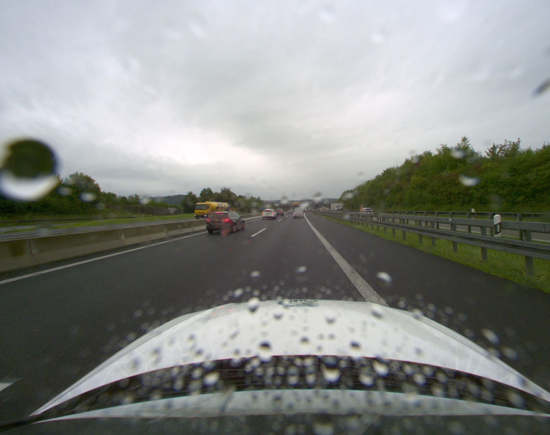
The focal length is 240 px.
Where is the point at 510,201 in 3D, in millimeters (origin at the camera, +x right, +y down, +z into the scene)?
(24669, -1613, 23385)

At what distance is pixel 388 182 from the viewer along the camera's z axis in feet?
192

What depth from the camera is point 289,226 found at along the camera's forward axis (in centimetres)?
2140

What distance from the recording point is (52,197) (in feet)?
186

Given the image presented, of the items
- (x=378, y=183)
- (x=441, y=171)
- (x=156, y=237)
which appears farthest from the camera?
(x=378, y=183)

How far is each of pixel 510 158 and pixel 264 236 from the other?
2894 centimetres

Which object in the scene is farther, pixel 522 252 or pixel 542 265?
pixel 542 265

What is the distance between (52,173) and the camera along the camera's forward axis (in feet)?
192

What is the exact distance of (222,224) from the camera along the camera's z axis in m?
15.4

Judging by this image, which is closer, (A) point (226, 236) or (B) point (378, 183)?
(A) point (226, 236)

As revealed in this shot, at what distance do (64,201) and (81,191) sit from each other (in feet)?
28.7

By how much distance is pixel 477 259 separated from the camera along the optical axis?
21.3 ft

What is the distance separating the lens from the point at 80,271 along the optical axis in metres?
6.87

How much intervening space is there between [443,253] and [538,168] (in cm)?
2446

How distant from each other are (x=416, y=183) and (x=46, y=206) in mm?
72911

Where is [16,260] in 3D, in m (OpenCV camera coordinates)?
(-6.91, 1.12, 7.22)

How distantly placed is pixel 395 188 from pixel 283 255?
52.3 meters

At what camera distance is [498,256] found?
737 centimetres

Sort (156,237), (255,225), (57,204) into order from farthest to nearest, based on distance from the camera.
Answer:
(57,204)
(255,225)
(156,237)

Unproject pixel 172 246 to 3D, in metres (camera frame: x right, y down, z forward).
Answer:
(-4.44, 1.23, 11.12)

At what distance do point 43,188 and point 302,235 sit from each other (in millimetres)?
65108

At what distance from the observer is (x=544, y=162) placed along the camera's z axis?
21048 mm
